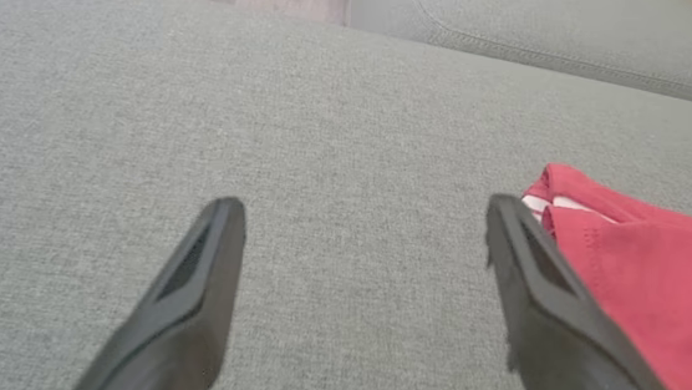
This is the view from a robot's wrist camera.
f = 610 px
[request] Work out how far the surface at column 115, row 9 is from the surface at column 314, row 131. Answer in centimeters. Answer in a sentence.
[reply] The real-world distance between the surface at column 115, row 9 and the surface at column 314, row 131 is approximately 18.4 centimeters.
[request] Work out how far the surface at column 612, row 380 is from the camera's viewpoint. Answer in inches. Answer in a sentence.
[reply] The surface at column 612, row 380 is at a depth of 2.8 inches.
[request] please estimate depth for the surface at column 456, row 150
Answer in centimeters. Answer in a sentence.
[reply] Relative to the camera, the surface at column 456, row 150 sits at a depth of 32.7 centimeters.
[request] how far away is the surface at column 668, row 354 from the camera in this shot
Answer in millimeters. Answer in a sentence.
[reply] From the lens, the surface at column 668, row 354 is about 213 millimeters away.
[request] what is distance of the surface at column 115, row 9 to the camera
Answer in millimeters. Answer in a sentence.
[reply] Relative to the camera, the surface at column 115, row 9 sits at a depth of 399 millimeters.
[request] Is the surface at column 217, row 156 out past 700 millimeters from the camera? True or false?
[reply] false
